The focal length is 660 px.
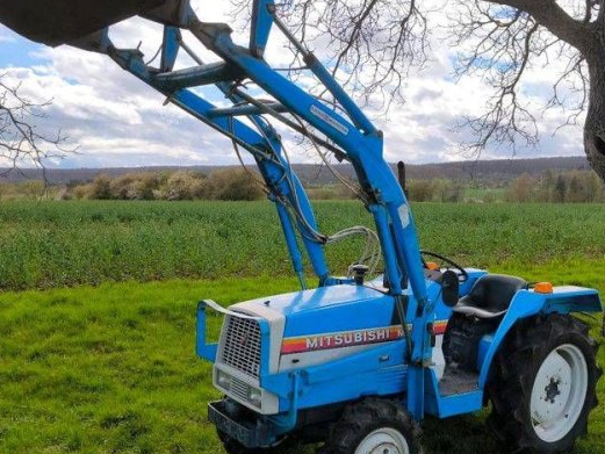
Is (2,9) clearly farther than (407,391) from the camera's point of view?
No

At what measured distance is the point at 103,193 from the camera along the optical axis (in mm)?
45421

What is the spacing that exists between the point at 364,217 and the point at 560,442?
1946 centimetres

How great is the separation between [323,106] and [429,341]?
67.1 inches

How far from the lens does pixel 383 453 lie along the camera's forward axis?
387 centimetres

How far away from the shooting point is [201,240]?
15.9 meters

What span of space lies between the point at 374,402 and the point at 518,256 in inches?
499

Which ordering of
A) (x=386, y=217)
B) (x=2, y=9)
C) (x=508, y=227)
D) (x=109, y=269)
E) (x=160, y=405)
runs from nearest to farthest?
1. (x=2, y=9)
2. (x=386, y=217)
3. (x=160, y=405)
4. (x=109, y=269)
5. (x=508, y=227)

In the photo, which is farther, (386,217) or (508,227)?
(508,227)

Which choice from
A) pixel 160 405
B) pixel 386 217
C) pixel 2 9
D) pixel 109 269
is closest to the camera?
pixel 2 9

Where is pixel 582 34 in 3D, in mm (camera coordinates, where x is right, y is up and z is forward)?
(3610, 2483, 8398)

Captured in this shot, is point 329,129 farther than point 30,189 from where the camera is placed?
No

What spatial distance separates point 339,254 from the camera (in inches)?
569

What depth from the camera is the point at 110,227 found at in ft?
68.8

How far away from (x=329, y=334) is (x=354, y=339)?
192mm

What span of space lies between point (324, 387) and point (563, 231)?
18.3 m

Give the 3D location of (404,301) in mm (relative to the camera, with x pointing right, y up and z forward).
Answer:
(671, -488, 4266)

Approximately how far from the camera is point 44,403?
240 inches

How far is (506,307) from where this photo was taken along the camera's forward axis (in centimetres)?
494

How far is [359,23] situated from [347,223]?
12818 mm

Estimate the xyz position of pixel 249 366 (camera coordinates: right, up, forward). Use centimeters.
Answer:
(-32, -84, 396)

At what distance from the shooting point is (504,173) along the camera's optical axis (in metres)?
11.5

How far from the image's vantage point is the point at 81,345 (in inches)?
303
